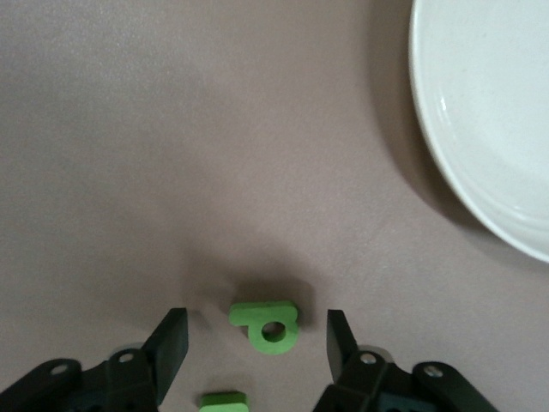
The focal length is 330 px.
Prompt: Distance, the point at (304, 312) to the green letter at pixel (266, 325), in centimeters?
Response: 2.0 cm

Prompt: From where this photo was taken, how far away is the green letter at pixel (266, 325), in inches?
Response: 6.4 in

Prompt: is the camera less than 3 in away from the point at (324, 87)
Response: nope

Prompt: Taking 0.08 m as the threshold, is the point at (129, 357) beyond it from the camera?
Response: yep

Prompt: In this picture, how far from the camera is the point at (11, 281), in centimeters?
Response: 14.7 cm

